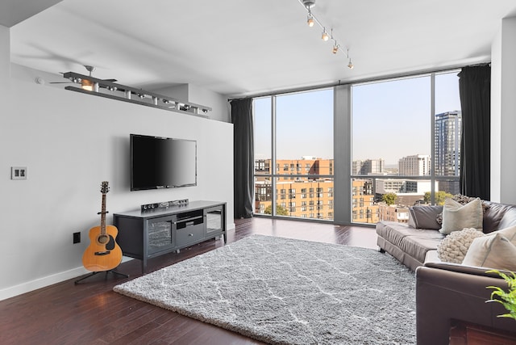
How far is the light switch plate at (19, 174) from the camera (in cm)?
280.7
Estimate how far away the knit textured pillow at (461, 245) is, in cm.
217.6
